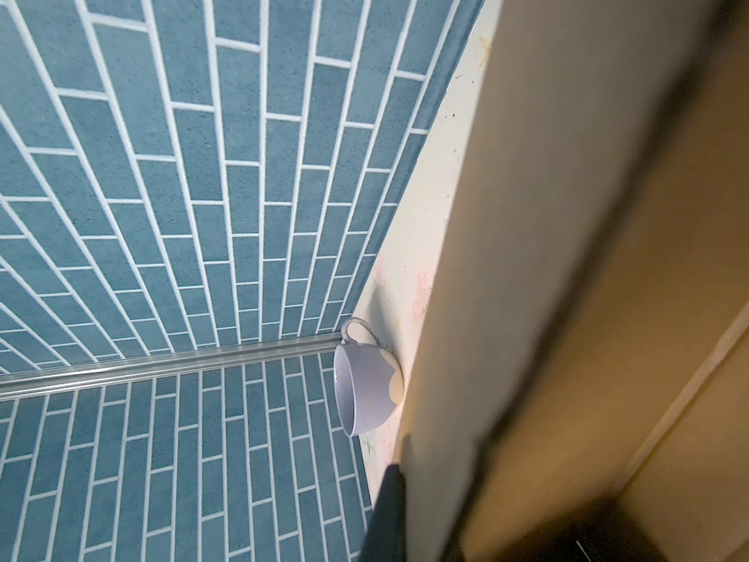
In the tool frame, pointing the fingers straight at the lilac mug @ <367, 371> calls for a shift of 1.9 inches left and 9.0 inches down.
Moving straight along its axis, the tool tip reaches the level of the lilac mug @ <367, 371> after 11.9 inches.
